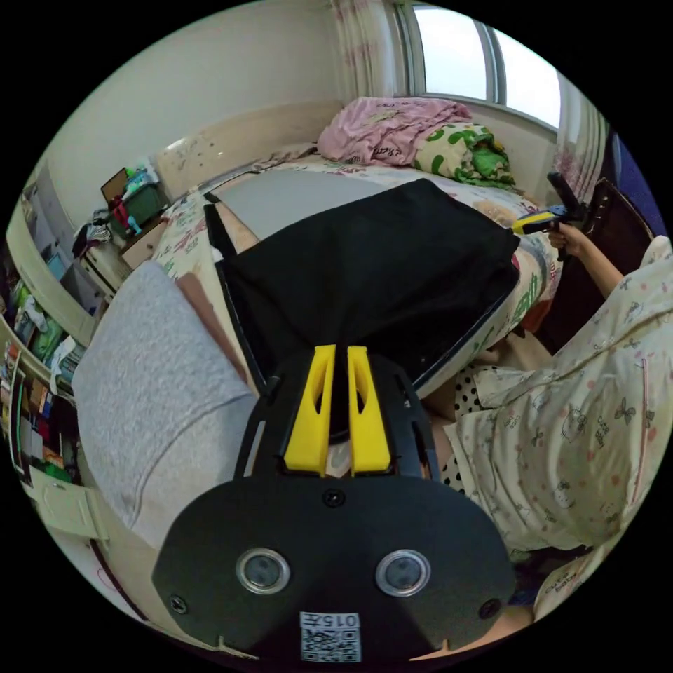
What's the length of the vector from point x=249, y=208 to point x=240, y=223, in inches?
6.8 in

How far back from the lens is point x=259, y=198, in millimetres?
747 mm

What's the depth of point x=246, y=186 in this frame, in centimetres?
102.3 cm

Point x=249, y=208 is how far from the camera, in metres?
0.685 m

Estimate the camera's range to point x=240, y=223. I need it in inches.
23.4 in

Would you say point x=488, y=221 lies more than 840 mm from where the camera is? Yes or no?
no

